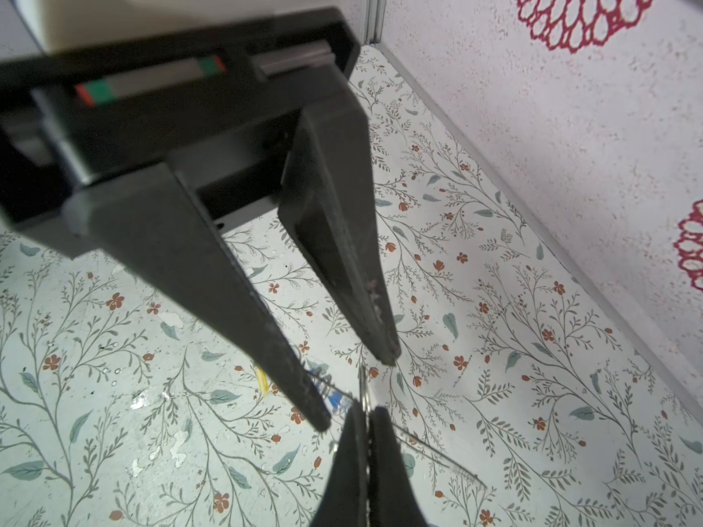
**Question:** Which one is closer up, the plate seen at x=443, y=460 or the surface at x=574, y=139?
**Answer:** the plate seen at x=443, y=460

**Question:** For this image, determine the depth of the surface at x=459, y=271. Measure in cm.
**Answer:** 42.0 cm

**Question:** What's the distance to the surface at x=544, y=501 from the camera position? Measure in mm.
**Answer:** 307 mm

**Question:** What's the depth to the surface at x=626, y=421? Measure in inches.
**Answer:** 13.5 in

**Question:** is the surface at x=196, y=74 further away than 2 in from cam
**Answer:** yes

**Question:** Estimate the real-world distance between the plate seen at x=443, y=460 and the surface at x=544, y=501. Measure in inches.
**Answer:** 4.4 in

